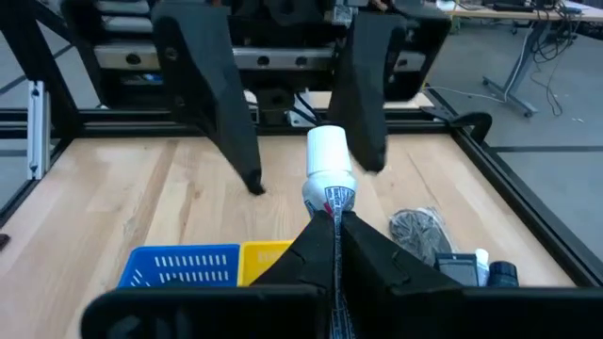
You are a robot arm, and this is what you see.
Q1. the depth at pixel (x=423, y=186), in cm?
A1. roughly 50.2 centimeters

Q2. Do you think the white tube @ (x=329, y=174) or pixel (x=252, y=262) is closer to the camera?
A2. the white tube @ (x=329, y=174)

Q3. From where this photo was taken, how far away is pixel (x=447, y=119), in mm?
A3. roughly 628 millimeters

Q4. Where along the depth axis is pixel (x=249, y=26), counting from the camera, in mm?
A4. roughly 145 millimeters

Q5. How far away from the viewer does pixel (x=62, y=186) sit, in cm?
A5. roughly 45.0 centimeters

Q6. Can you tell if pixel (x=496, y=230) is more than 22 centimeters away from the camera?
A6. yes

